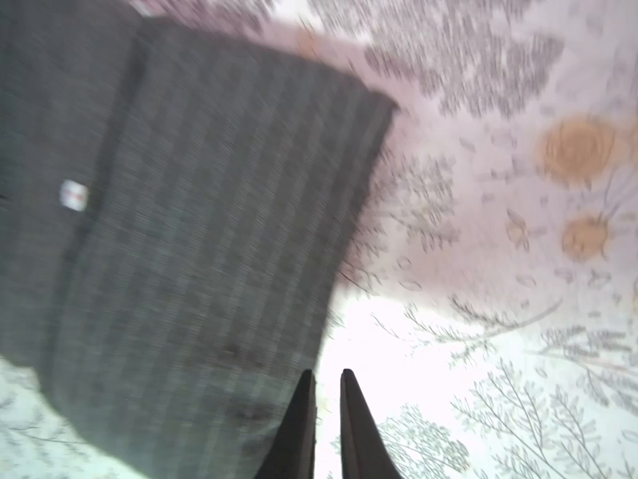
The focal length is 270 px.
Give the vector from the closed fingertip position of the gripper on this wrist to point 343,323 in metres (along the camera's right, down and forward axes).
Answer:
(0.012, -0.003, 0.060)

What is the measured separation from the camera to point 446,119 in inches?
5.23

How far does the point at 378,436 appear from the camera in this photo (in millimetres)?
66

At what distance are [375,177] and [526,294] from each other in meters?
0.094

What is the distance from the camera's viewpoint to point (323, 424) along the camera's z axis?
164 mm

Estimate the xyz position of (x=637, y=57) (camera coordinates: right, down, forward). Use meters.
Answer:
(0.142, -0.076, 0.112)

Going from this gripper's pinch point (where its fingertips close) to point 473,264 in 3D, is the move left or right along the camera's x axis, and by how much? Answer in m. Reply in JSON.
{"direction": "right", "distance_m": 0.078}

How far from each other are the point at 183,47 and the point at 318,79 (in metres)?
0.078

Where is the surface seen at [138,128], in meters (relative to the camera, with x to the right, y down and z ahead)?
(-0.097, -0.056, 0.148)

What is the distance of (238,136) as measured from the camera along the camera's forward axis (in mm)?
144

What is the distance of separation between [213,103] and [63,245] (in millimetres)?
112

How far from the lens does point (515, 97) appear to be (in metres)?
0.125

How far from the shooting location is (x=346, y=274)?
0.152 metres

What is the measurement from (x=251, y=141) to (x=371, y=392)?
5.81 inches

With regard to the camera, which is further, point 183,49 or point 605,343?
point 183,49

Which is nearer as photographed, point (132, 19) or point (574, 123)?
point (574, 123)

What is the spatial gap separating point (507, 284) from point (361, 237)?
7.7 centimetres

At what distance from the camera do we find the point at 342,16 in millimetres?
139

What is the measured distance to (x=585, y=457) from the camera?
0.133 meters

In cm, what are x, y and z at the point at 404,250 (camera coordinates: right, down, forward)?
(4.7, 0.5, 14.4)

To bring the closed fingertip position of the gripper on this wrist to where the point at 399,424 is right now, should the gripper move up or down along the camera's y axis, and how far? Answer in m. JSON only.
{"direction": "down", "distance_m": 0.050}

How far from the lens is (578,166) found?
0.122 meters

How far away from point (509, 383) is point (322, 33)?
200mm

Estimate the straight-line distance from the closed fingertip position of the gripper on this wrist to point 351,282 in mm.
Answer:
64
